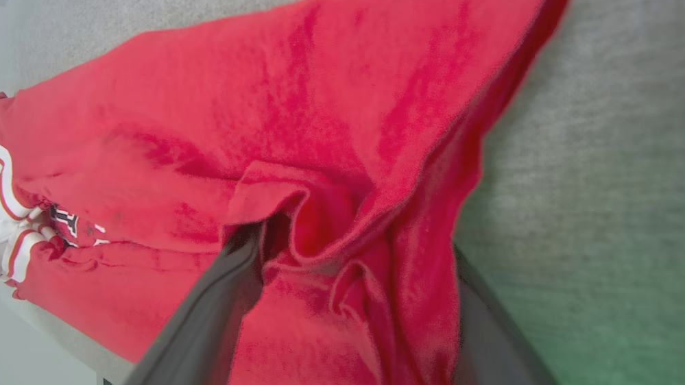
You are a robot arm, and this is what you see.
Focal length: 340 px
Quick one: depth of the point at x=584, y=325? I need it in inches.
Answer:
2.8 inches.
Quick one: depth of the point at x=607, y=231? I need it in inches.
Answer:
2.7 inches.
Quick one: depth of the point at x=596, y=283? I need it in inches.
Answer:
2.8 inches.
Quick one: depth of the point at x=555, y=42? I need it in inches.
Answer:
2.6 inches.
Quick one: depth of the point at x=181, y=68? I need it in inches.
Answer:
5.0 inches.
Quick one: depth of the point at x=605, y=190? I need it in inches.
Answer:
2.7 inches.
